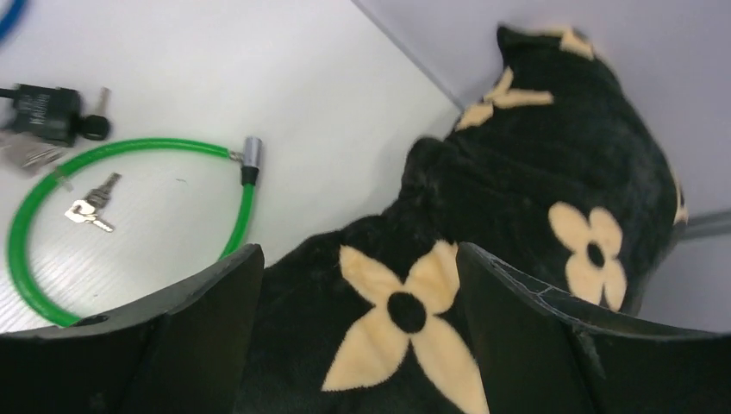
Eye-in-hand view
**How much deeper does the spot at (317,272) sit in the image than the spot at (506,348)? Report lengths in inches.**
8.8 inches

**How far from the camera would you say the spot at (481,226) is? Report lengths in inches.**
13.0 inches

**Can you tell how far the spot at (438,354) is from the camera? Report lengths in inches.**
10.9 inches

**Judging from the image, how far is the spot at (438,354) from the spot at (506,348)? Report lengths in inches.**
7.5 inches

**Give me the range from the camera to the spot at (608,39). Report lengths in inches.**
18.4 inches

